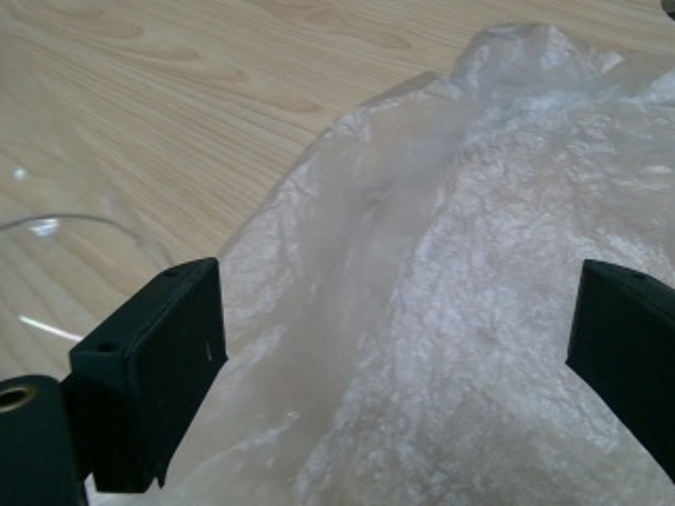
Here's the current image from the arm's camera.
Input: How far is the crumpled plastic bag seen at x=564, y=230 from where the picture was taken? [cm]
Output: The depth is 15.6 centimetres.
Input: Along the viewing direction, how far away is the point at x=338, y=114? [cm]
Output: Maybe 20.5 centimetres.
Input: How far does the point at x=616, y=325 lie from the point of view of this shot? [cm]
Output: Somewhere near 7.9 centimetres.
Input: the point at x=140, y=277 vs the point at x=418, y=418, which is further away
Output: Farther: the point at x=140, y=277
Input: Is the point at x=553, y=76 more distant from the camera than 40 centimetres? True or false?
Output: False
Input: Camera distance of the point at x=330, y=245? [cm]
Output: I'd say 16.8 centimetres.
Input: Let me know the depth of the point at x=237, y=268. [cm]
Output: About 17.0 centimetres from the camera.
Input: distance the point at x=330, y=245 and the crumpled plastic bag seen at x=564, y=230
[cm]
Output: About 8.3 centimetres.
